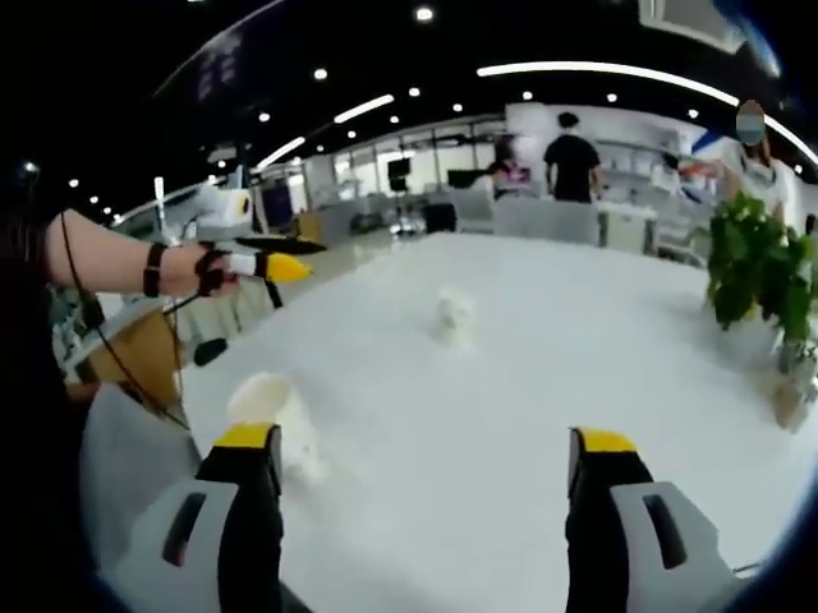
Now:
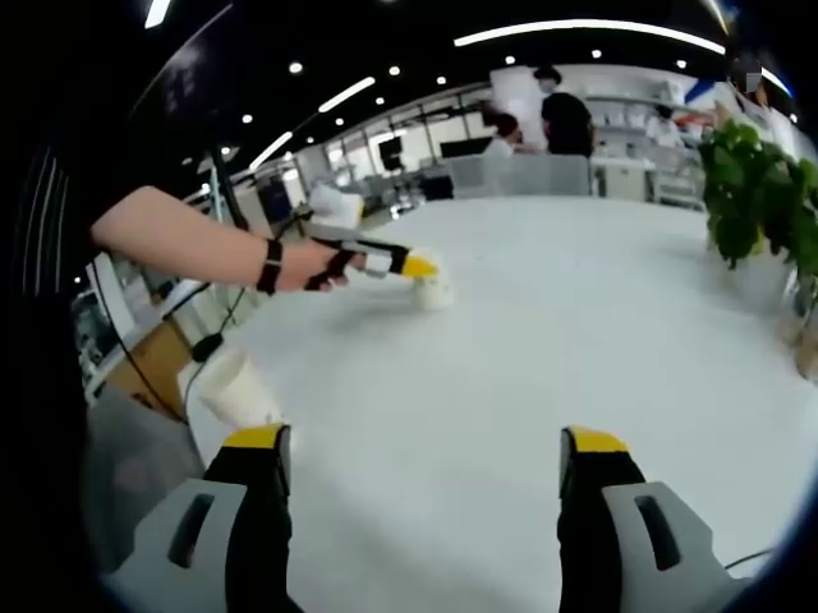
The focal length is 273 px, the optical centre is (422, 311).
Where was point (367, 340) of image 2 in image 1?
[389, 370]
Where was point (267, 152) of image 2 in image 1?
[277, 154]
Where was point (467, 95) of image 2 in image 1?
[479, 125]
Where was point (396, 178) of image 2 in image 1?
[400, 199]
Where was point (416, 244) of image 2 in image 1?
[426, 275]
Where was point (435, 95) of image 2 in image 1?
[448, 121]
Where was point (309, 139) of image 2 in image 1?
[320, 148]
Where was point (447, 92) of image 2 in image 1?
[461, 120]
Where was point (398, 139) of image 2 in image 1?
[407, 161]
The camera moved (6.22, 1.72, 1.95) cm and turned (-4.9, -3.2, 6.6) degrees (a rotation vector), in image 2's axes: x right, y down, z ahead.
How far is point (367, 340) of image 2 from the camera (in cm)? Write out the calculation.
Same point in image 1: (389, 370)
Lens distortion: small
Without the rotation = (389, 370) rotated by (4.9, 3.2, -6.6) degrees = (410, 348)
Disparity in x = 410 - 367 = 43 px
Pixels from centre = 410 - 422 = -12 px
Depth = (focal length * move right - pixels from centre * move ahead) / disparity = (273 * 6.22 - (-12) * 1.95) / 43 = (1698.06 - (-23.4)) / 43 = 1721.46 / 43 = 40.0 cm
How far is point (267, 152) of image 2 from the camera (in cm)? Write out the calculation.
Same point in image 1: (277, 154)
Lens distortion: too large to triangulate
Depth by eye ~ 464.0 cm
